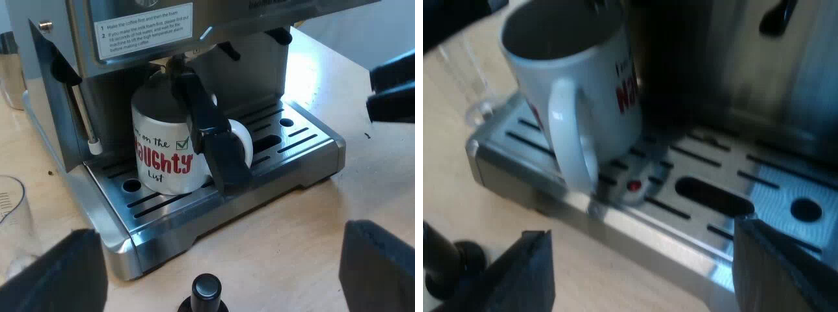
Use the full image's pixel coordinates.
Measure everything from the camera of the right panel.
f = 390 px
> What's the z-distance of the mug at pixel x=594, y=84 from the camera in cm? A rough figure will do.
24
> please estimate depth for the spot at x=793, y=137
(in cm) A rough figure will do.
29
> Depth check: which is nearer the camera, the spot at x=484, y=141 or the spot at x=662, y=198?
spot at x=662, y=198
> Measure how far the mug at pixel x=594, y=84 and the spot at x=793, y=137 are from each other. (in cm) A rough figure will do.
15
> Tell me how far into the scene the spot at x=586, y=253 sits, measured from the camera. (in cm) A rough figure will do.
32
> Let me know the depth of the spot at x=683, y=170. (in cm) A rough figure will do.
29
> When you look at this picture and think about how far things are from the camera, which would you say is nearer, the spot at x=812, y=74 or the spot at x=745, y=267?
spot at x=745, y=267
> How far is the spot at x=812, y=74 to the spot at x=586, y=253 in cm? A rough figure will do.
21
